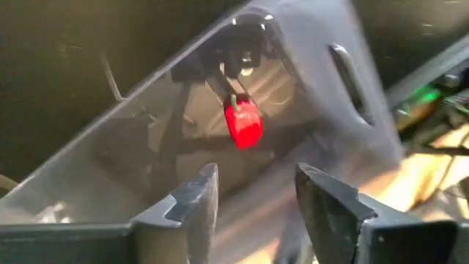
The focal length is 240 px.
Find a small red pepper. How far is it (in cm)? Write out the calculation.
Position in the image: (242, 111)
Edge pixels: (235, 95), (252, 146)
Size in the image = sqrt((252 - 235)^2 + (146 - 95)^2) = 54 px
Physical size ≈ 4.1 cm
Distance from the camera = focal length * physical size / size in the image = 240 * 4.1 / 54 = 18.2 cm
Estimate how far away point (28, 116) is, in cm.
17.0
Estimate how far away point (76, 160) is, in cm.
19.2
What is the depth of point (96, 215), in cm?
22.1
